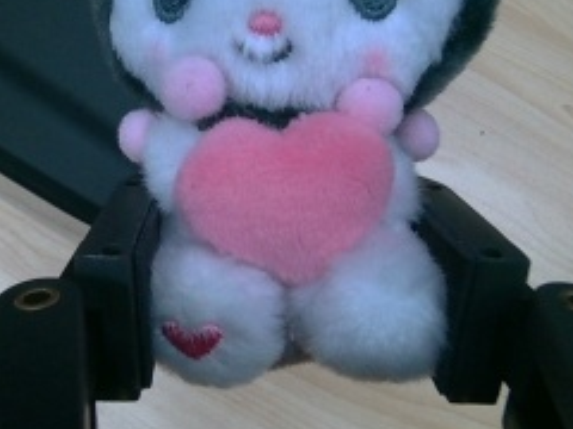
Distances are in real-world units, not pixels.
As the crow flies, the spot at pixel 290,241 to the spot at pixel 488,313 is 3.0 cm.
From the viewpoint of this photo, the spot at pixel 75,82 is 28.2 cm away.
In camera coordinates, the spot at pixel 48,3 has a depth of 28.5 cm.
Looking through the camera, the spot at pixel 237,199 is about 6.7 cm away.
Measured from the camera, the spot at pixel 15,203 is 27.3 cm away.
As the crow flies, the spot at pixel 15,203 to the spot at pixel 48,3 is 11.9 cm.
